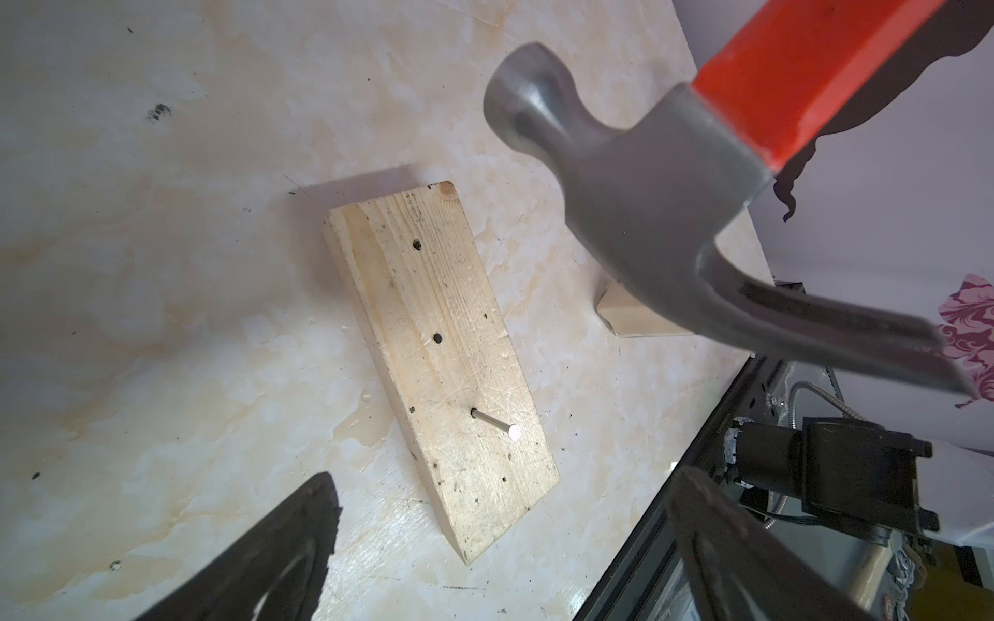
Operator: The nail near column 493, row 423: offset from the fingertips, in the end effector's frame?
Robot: left by 0.5 cm, down by 6.8 cm and forward by 9.0 cm
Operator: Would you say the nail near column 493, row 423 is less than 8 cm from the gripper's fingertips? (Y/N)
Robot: N
